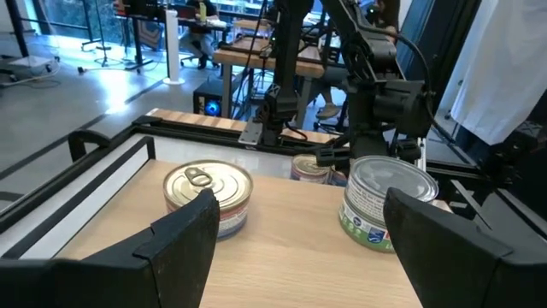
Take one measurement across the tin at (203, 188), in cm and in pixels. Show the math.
Physical size ≈ 8.8 cm
Edge pixels: (173, 171), (246, 212)
Size in the image = √((246 − 173)² + (212 − 171)²) = 84 px
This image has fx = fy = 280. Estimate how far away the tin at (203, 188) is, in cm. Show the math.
Distance = focal length × physical size / size in the image = 280 × 8.8 / 84 = 29.3 cm
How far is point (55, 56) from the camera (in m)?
4.164
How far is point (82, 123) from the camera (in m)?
2.638
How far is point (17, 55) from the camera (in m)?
3.741
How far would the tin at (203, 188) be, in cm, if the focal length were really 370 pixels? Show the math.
Distance = focal length × physical size / size in the image = 370 × 8.8 / 84 = 38.8 cm
